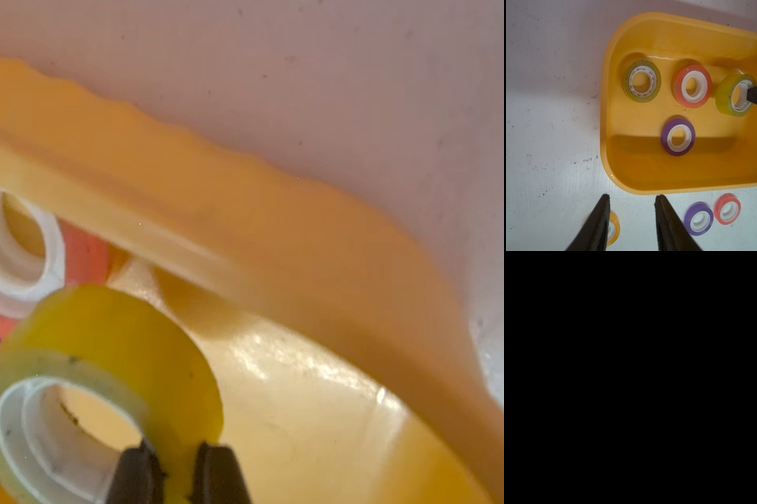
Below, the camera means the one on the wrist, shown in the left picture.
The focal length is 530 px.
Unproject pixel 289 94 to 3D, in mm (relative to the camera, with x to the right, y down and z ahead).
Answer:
(8, -33, 115)

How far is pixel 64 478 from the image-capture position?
0.12 meters

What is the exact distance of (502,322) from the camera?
0.12 metres

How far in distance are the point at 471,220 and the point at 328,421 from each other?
0.203 feet

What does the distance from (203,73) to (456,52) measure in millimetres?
52

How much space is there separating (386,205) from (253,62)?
4.1 centimetres

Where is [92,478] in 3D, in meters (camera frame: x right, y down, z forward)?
(-0.035, 0.045, 0.119)

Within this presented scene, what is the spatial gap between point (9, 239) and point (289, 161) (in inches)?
3.18

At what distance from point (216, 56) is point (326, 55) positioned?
0.03 metres

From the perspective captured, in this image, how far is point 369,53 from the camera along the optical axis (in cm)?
10.7

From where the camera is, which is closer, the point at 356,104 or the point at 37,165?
the point at 37,165

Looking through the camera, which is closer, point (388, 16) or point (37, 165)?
point (37, 165)

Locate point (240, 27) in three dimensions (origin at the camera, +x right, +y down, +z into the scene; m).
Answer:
(-0.003, -0.046, 0.112)

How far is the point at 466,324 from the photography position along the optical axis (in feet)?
0.41

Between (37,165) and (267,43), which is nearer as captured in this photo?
(37,165)

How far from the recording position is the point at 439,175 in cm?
11.3

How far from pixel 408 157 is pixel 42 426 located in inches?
3.68

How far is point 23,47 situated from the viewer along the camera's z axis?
128 millimetres

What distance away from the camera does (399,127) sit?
11.1 cm

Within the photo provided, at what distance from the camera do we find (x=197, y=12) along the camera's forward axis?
0.370 ft

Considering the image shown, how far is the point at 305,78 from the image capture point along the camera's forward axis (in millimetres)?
112
